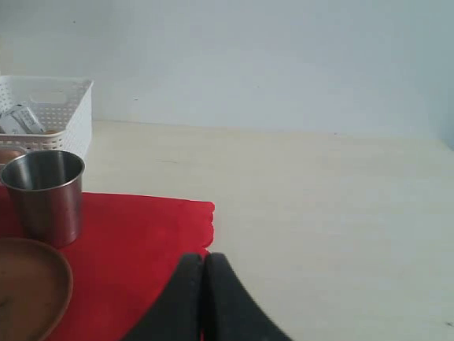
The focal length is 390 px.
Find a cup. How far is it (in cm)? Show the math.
Pixel: (42, 180)
Edge pixels: (38, 239), (42, 150)
Apparent span = √((42 - 38)² + (239 - 150)²) = 89 px
True span ≈ 9.1 cm
Distance from the camera = focal length × true span / apparent span = 390 × 9.1 / 89 = 39.9 cm
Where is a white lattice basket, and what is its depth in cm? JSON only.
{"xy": [61, 101], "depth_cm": 62.4}
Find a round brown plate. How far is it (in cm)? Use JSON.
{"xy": [12, 283], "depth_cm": 34.8}
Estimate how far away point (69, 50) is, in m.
0.635
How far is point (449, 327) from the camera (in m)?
0.348
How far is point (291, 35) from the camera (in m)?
0.600
